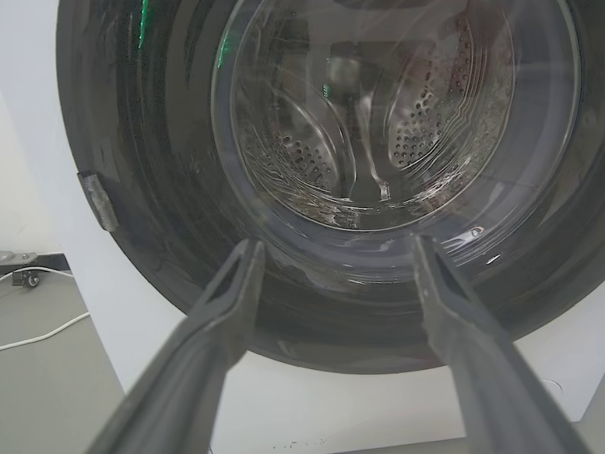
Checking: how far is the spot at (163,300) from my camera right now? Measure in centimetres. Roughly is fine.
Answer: 39 cm
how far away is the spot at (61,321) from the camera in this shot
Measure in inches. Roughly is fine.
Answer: 36 in
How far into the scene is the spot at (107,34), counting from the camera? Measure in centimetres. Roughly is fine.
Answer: 26 cm
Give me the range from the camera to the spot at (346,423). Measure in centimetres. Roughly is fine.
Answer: 50 cm
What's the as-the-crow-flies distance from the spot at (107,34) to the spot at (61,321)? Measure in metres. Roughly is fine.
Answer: 0.85 m
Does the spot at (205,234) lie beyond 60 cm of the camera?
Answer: nope
